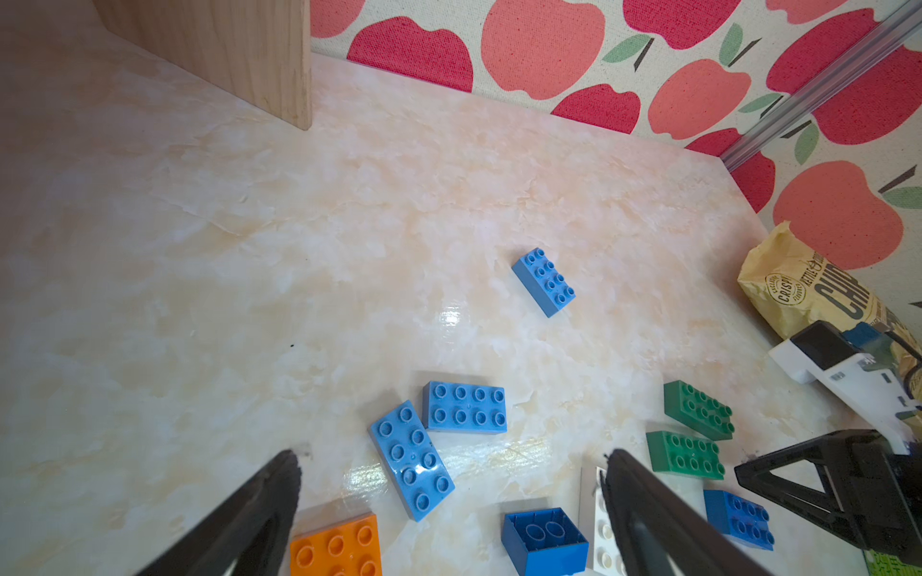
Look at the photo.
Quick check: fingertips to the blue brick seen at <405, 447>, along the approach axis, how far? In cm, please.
8.7cm
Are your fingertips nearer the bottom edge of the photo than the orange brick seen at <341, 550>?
no
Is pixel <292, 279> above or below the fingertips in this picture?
above
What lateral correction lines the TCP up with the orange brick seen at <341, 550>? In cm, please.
left 6.6cm
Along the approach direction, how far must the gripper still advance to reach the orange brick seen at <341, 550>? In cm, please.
3.7cm
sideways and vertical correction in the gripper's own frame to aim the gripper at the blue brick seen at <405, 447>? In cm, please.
left 3.5cm, then down 10.6cm
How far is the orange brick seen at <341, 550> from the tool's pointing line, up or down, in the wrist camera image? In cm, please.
down 12.4cm
